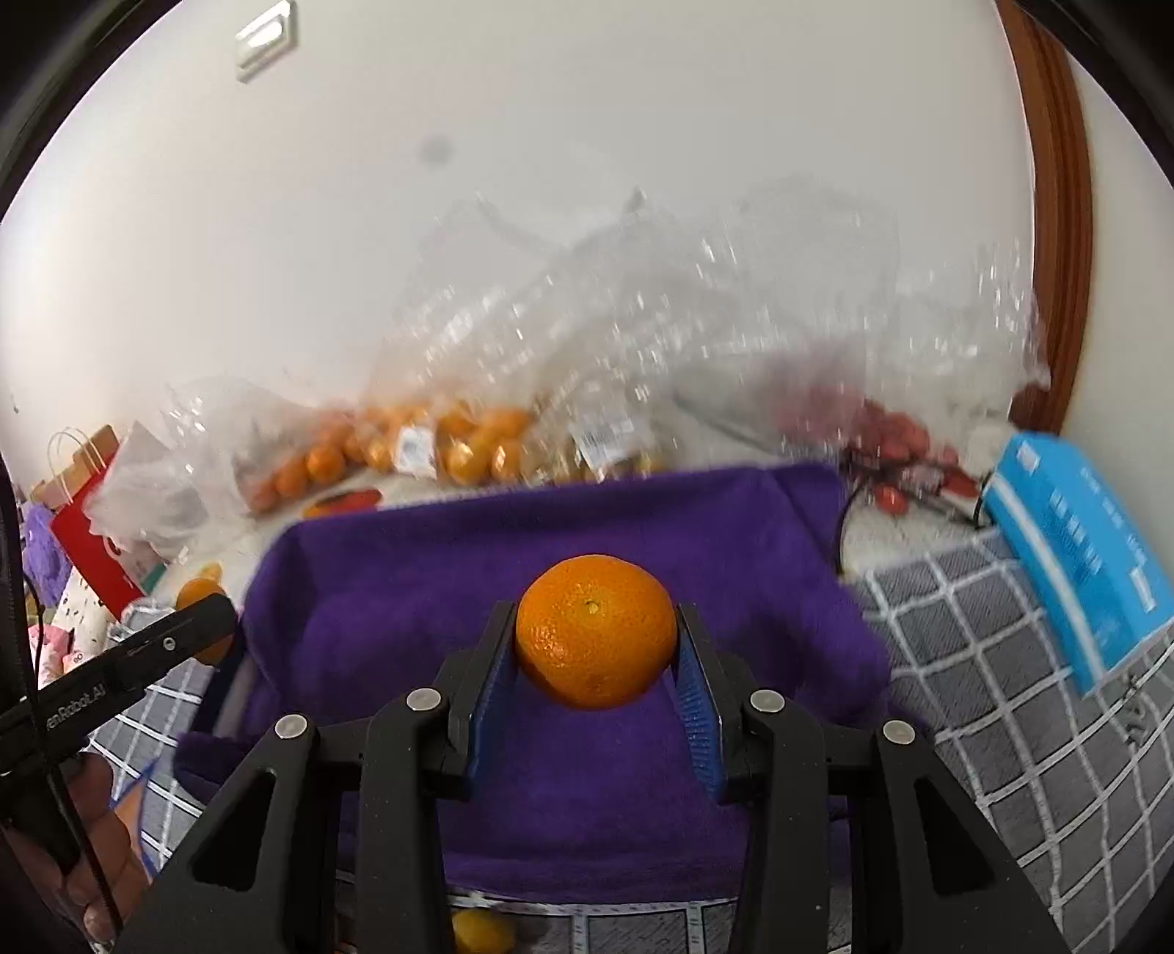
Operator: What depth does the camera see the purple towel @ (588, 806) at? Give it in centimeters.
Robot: 14.9 centimeters
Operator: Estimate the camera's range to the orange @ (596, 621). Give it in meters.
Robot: 0.102 meters
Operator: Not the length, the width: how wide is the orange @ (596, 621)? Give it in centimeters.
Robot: 3.8 centimeters
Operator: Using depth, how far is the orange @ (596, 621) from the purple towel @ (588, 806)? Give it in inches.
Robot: 4.1 inches
